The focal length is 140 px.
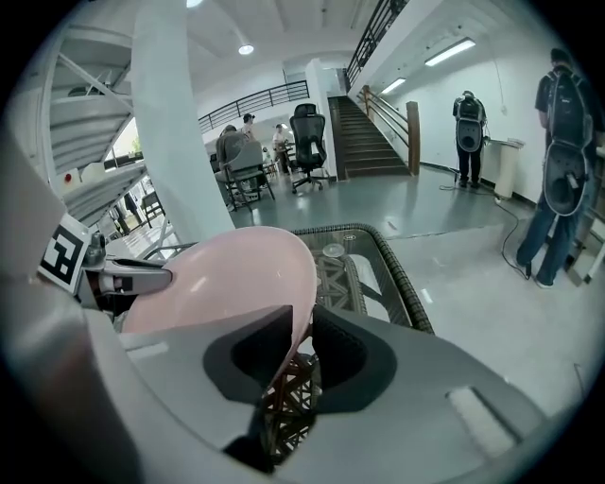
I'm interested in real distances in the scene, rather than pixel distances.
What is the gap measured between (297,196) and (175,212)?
148.5 cm

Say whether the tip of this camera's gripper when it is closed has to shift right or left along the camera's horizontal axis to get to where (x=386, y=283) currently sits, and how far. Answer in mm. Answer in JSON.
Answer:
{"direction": "right", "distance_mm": 97}

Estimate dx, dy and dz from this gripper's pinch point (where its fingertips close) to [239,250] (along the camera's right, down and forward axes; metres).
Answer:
(-0.072, -0.035, 0.057)

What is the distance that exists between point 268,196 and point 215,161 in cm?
214.7

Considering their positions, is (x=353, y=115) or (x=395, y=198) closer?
(x=395, y=198)

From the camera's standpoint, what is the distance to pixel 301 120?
147.7 cm

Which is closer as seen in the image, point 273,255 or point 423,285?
point 273,255

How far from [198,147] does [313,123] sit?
5.002ft

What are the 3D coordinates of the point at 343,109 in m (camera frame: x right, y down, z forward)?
(1.196, -3.880, 3.449)

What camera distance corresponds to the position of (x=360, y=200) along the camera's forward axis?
137.0 cm

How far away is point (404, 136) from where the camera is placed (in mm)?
2054

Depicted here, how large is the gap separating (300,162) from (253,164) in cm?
62.9

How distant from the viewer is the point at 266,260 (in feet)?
0.497

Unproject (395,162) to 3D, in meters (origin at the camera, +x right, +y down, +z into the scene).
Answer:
(1.693, -1.360, 2.218)

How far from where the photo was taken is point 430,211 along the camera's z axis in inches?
36.99

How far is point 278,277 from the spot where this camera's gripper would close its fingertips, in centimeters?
4.0

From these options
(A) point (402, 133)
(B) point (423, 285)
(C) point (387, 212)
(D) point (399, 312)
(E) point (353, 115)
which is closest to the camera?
(D) point (399, 312)

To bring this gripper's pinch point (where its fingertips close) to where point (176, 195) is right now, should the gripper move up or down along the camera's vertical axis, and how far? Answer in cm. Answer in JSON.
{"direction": "up", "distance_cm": 23.8}

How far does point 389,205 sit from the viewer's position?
1.159 meters

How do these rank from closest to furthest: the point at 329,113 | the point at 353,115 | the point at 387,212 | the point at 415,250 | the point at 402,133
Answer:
the point at 415,250 → the point at 387,212 → the point at 329,113 → the point at 402,133 → the point at 353,115

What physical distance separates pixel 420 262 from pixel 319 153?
1734 mm

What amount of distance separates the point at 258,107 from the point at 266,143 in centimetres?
154.3

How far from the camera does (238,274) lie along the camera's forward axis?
0.155m

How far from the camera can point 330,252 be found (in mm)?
200

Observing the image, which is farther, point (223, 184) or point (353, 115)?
point (353, 115)

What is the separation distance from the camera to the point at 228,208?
1870 mm

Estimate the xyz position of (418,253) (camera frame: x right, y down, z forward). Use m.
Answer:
(0.668, 0.111, 0.704)
